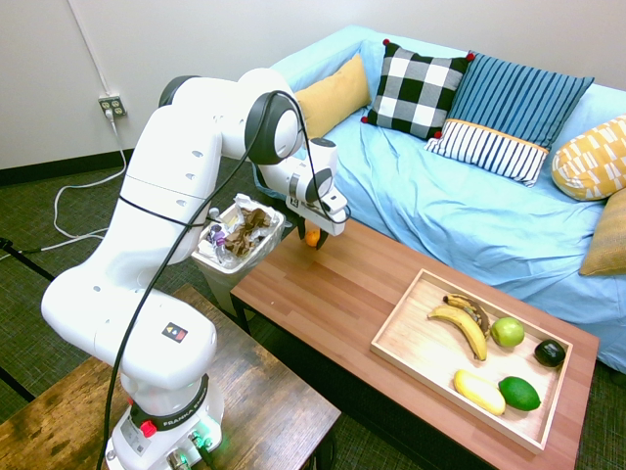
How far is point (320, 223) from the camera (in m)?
1.135
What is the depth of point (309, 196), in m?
0.955
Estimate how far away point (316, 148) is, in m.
0.980
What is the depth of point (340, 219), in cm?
109.1
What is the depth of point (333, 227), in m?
1.106
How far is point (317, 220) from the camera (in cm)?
113.8
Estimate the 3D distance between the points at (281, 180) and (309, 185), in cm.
7.4
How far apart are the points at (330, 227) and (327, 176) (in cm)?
19.3
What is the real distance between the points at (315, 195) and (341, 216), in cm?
15.9
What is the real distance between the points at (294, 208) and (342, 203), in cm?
16.9
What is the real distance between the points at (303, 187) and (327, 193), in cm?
8.0
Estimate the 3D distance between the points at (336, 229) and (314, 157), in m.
0.226
